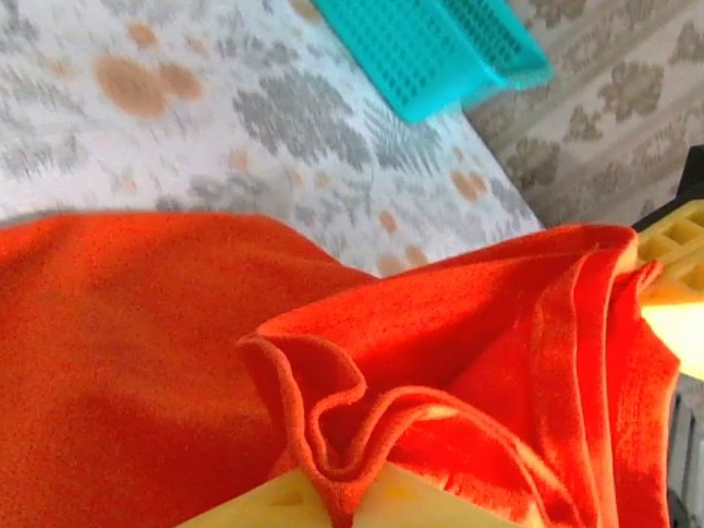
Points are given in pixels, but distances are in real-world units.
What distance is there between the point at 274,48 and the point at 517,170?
0.40 meters

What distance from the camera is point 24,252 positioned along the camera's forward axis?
239 millimetres

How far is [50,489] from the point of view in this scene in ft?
0.62

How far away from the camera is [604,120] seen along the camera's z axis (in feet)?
2.33

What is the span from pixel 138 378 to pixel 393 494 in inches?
7.05

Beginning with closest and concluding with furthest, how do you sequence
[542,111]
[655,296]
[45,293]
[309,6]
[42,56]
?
[655,296]
[45,293]
[42,56]
[309,6]
[542,111]

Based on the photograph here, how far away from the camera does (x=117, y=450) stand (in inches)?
8.21

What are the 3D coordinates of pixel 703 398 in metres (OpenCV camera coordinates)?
(0.436, 0.167, 0.727)

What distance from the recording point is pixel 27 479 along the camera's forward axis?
188 millimetres

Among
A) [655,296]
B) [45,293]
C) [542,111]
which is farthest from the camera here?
[542,111]

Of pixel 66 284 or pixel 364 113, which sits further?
pixel 364 113

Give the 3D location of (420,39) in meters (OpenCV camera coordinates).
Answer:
(0.062, -0.204, 0.539)

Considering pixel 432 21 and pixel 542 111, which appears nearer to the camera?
pixel 432 21

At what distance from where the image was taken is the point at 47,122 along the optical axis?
291mm

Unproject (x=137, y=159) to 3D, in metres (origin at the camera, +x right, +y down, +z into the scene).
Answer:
(-0.119, -0.057, 0.319)

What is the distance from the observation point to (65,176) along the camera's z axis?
0.921 feet

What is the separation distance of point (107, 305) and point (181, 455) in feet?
0.25

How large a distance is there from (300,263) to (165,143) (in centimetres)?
10.8

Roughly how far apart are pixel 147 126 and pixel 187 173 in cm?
3.6

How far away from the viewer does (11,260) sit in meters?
0.23

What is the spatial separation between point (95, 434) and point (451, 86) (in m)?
0.44

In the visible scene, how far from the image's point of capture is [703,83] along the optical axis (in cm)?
65.0

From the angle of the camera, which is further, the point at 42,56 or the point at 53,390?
the point at 42,56
